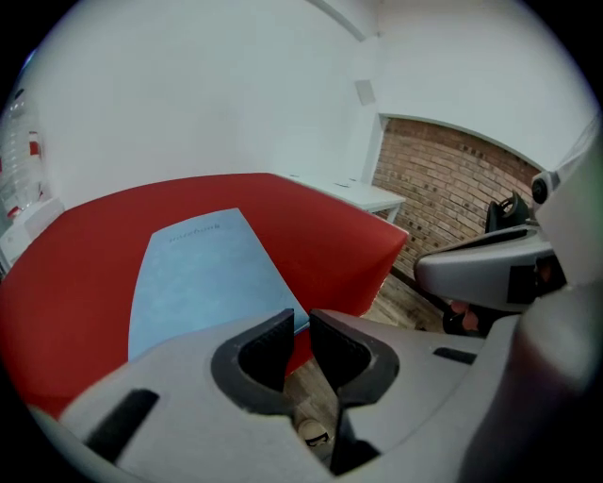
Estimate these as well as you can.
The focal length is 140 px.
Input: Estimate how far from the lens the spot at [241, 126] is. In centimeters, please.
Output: ~58.9 cm.
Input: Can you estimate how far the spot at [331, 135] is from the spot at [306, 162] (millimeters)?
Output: ~315 mm.
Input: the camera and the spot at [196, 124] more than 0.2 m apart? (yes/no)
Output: Yes.
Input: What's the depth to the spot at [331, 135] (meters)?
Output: ~0.940 m.
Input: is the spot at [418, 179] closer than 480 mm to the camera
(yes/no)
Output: No.
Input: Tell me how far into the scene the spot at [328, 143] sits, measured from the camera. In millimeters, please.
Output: ~967 mm.
